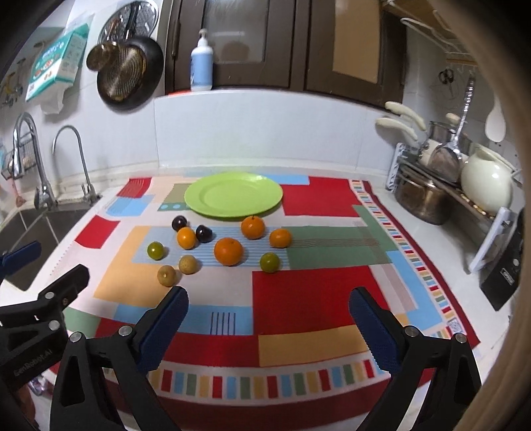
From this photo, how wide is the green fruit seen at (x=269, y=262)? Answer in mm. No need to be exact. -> approx. 28 millimetres
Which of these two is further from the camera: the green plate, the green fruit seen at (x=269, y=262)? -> the green plate
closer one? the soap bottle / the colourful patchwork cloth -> the colourful patchwork cloth
